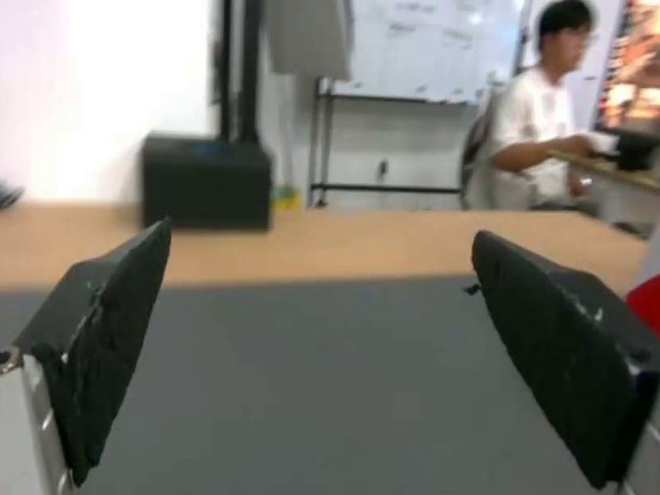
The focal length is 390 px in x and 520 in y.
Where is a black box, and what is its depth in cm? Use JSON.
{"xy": [210, 182], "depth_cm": 60.1}
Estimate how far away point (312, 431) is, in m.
0.303
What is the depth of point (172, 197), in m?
0.594
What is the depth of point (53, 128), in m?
0.650
